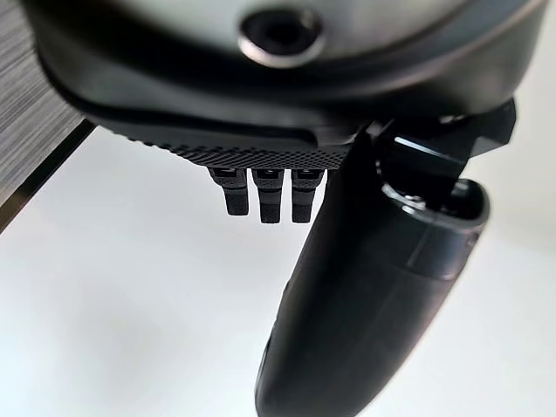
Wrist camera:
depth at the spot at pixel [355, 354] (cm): 6
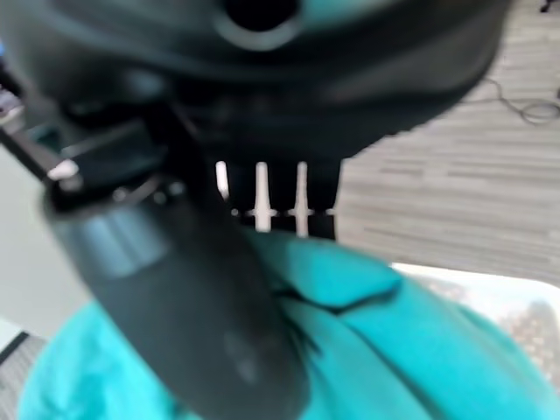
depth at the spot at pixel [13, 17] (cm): 4
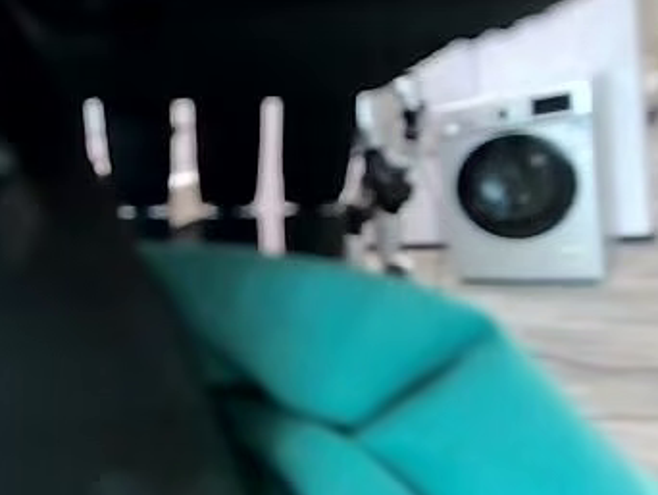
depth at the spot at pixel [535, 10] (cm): 7
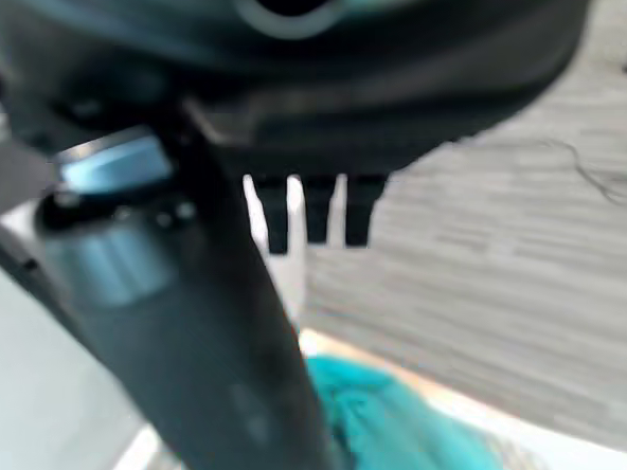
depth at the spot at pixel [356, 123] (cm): 6
